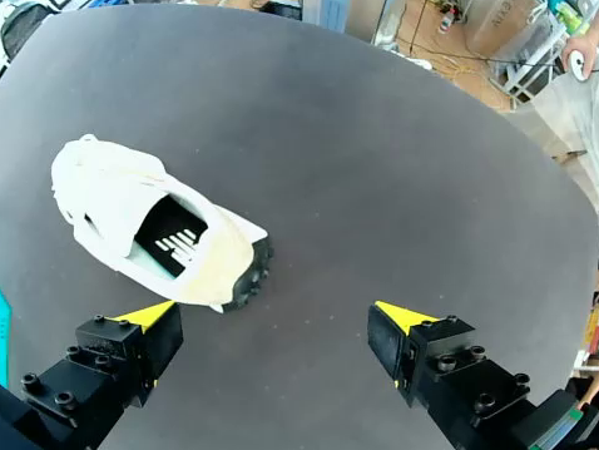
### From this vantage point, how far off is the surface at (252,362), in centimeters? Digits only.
24.5

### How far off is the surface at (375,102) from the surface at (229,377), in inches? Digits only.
14.3

